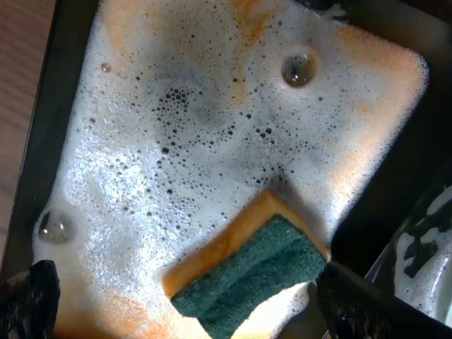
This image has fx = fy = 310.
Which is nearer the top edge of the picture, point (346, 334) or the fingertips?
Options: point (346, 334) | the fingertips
the fingertips
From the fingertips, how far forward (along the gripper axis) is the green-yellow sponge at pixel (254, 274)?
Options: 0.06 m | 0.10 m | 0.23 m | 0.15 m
0.06 m
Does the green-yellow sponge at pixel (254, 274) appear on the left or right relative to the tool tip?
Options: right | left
right
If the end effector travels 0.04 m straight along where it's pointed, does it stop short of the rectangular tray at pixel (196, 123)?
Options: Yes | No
Yes
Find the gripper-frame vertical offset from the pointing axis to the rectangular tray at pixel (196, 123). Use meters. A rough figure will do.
0.02 m up
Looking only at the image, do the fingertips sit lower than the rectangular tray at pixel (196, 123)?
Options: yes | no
yes
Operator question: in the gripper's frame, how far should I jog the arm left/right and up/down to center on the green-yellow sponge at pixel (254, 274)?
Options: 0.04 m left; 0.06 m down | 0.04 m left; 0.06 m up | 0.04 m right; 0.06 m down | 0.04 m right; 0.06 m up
0.04 m right; 0.06 m down
